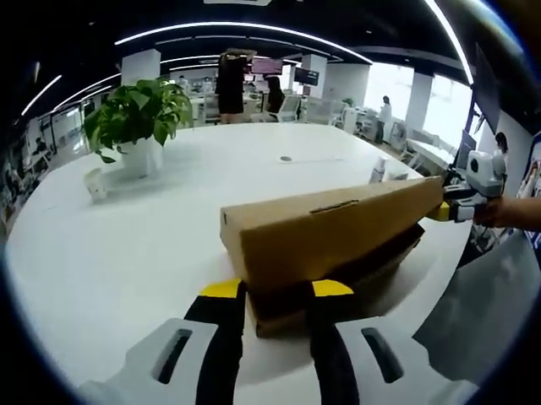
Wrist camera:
Does the spot at [398, 202] lie farther from the camera than the spot at [366, 159]? Write 1 for yes and 0 for no. Answer: 0
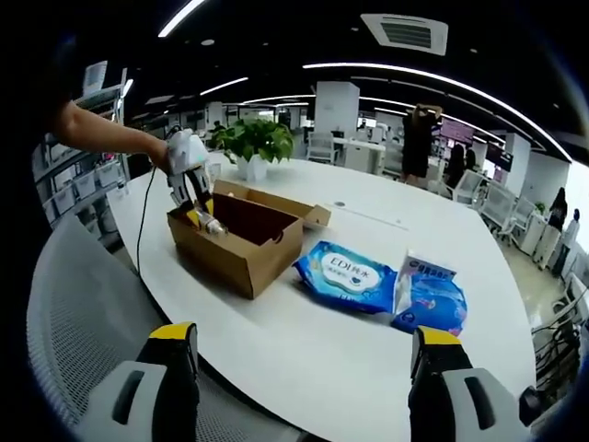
Does the spot at [225, 146] lie farther from the camera than the spot at [371, 133]? Write 1 for yes and 0 for no. Answer: 0
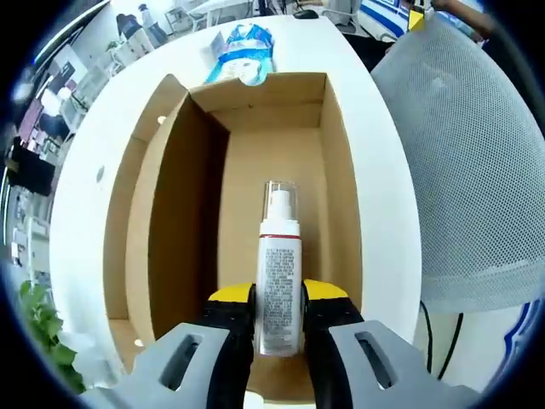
Does the spot at [144, 89] lie farther from the camera than the spot at [353, 230]? Write 1 for yes and 0 for no. Answer: 1
